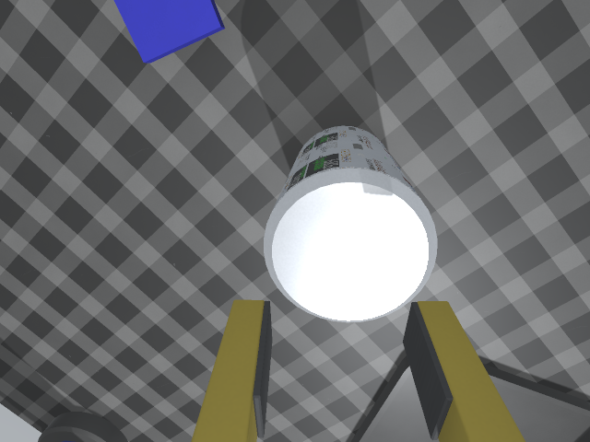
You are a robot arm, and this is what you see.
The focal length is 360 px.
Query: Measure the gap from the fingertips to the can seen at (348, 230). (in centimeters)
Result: 4.3
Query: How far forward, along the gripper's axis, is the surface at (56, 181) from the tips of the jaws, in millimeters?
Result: 176
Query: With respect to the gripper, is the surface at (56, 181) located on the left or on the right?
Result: left
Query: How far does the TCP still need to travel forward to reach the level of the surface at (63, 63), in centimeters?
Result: 18.8
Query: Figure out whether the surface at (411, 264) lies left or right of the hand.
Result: right
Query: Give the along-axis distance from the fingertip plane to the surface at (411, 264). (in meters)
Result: 0.038
